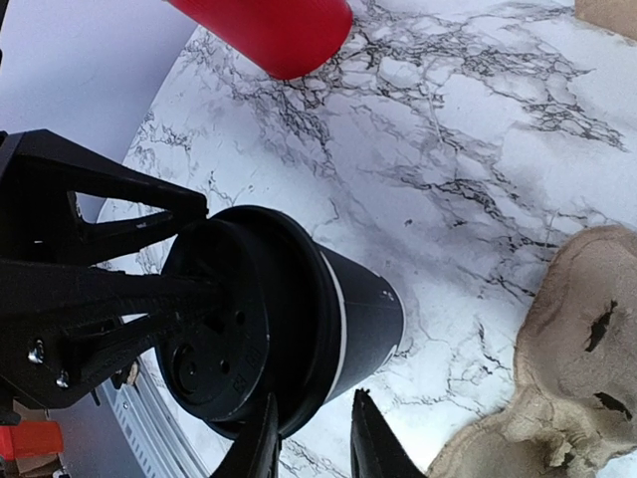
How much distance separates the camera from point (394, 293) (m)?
0.182m

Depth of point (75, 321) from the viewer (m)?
0.075m

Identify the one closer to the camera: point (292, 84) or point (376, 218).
point (376, 218)

